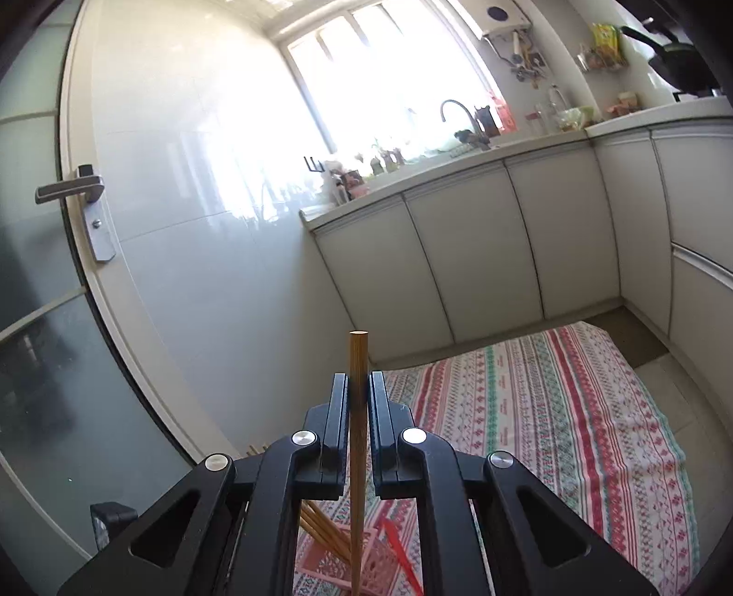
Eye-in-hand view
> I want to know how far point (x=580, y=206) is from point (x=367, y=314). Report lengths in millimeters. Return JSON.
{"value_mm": 1009}
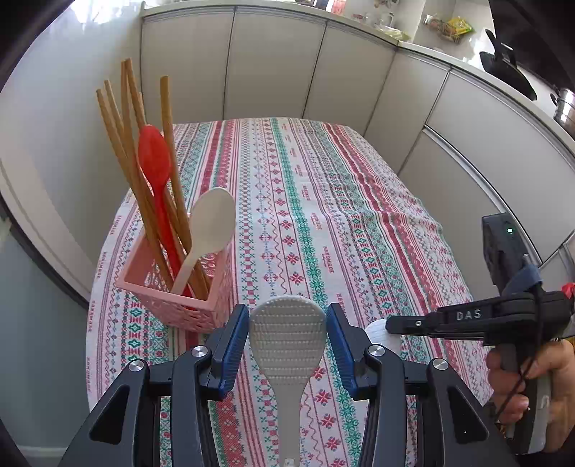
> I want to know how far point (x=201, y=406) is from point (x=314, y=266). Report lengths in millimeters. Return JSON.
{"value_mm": 247}
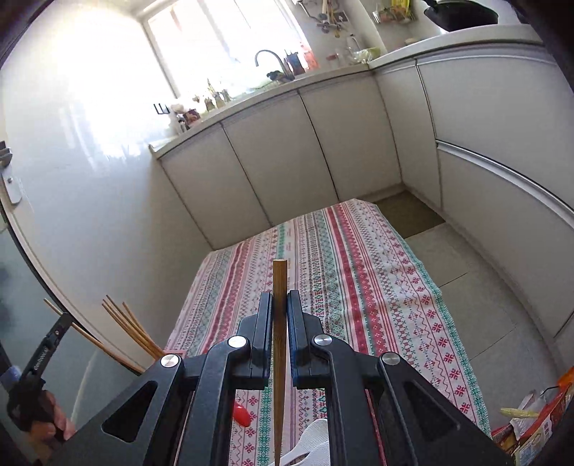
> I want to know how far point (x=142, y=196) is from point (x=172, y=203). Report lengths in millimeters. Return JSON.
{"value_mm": 226}
